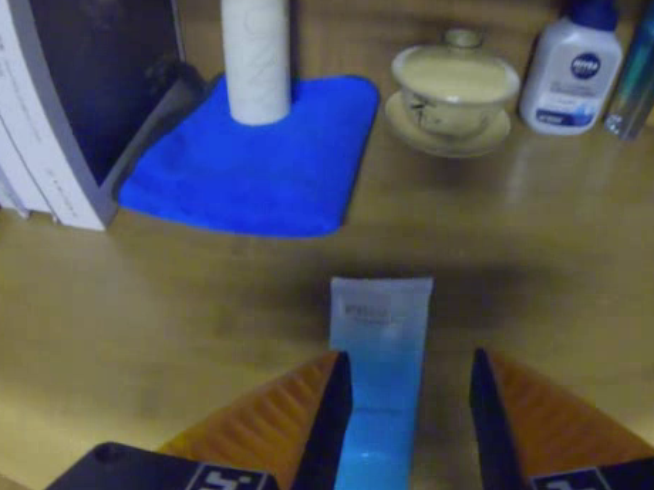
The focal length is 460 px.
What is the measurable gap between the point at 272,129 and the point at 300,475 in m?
0.221

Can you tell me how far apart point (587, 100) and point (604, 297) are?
151 mm

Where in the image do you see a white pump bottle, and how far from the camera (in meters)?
[255, 20], 0.208 meters

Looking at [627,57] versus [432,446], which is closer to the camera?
[432,446]

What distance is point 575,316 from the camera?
0.635ft

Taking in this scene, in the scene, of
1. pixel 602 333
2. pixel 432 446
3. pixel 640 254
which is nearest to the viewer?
pixel 432 446

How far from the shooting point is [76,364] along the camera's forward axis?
0.602ft

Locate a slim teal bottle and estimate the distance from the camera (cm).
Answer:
(646,63), 23.0 cm

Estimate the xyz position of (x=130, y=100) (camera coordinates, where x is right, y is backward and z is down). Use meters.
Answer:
(-0.120, -0.238, -0.089)

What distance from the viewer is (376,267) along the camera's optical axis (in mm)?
220

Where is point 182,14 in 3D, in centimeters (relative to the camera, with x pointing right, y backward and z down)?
(-10.3, -25.1, -16.3)

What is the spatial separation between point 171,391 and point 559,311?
0.181m

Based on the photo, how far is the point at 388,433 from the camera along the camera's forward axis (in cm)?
14.3

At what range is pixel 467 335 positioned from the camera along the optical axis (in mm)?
193

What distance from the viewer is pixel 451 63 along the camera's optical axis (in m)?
0.227

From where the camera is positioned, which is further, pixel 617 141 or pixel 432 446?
pixel 617 141

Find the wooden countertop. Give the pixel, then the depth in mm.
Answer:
[599,269], 210 mm

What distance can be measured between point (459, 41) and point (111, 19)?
0.201 metres

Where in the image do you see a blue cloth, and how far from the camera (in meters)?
[258,162], 0.242 meters

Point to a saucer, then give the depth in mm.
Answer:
(452, 145), 249 mm

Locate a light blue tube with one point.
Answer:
(381,340)

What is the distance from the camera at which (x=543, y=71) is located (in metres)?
0.238

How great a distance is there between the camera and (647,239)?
8.65 inches
